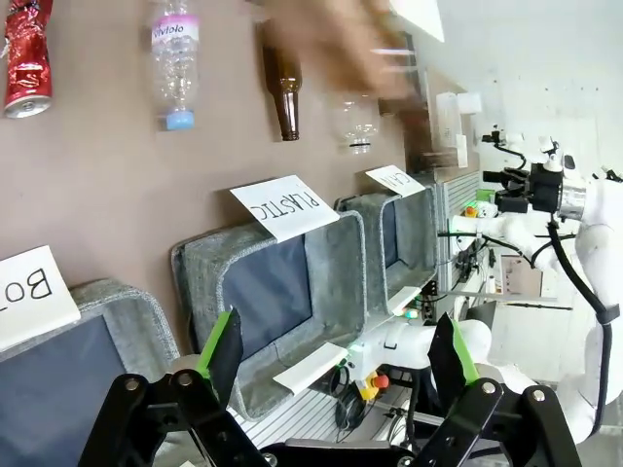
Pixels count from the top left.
How far away from the viewer does the surface at (x=493, y=309) sit? I need it in meters.
1.87

How far away from the viewer does the surface at (x=458, y=71) sit? I need it in meters.
2.84

How far away from the viewer does the surface at (x=534, y=84) sit? I need it in meters.
2.48

